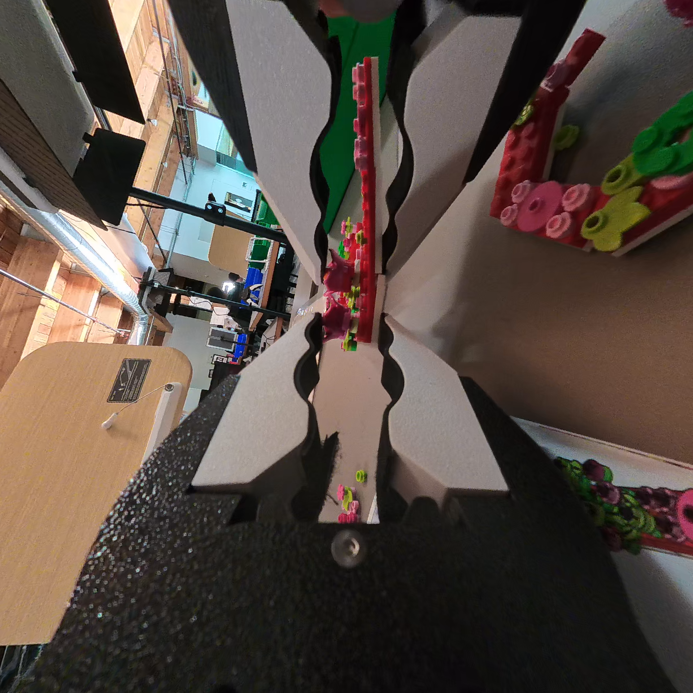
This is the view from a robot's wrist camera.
Estimate, in the real 3D scene, the distance from the spot at pixel (x=605, y=84) to the red flowered strip at (x=369, y=210). [centimeters] Digits only.
Answer: 9
Find the distance between the spot at pixel (x=326, y=319) and the camera. [centimeters] Digits only.
Answer: 13
please estimate depth for the spot at pixel (x=605, y=84)
[centimeters] Digits only.
Answer: 10
In this picture, how far from the camera is the spot at pixel (x=569, y=14) in centimeters? Digits only.
Answer: 7
